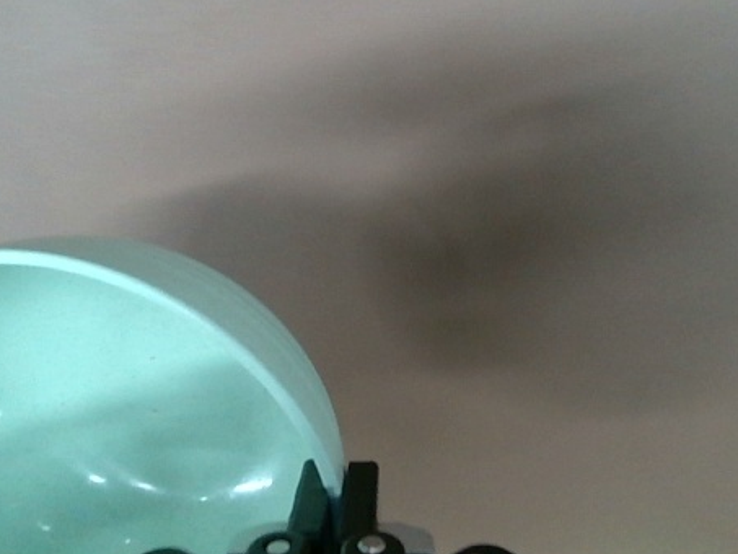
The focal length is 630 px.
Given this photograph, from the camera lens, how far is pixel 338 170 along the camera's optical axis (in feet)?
0.85

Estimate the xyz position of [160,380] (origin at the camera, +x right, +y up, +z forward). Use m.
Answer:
(-0.065, -0.032, 0.199)

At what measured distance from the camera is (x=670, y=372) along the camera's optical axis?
0.26m

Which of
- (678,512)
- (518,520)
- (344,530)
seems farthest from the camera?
(518,520)

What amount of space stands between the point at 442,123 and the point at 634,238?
85mm

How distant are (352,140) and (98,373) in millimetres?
126

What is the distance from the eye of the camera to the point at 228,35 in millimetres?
245

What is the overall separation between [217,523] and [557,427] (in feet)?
0.53

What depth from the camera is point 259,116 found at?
25.8 cm

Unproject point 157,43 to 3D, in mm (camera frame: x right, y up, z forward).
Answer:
(-86, 95, 255)

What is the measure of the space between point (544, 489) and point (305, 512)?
8.04 inches

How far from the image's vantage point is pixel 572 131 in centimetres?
22.4

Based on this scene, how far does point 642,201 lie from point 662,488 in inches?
5.55

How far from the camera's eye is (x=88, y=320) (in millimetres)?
189

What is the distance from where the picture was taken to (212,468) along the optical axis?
0.20 meters

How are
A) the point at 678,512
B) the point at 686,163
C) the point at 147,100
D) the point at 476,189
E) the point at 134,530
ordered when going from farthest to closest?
the point at 678,512, the point at 147,100, the point at 476,189, the point at 686,163, the point at 134,530

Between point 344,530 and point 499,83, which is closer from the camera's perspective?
point 344,530

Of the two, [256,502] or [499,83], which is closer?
[256,502]

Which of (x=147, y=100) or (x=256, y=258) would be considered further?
(x=256, y=258)

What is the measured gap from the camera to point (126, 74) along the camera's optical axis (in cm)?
26.6

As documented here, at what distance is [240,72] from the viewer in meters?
0.25

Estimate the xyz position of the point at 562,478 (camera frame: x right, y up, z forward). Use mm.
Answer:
(92, -95, 299)

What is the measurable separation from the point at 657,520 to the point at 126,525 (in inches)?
9.31
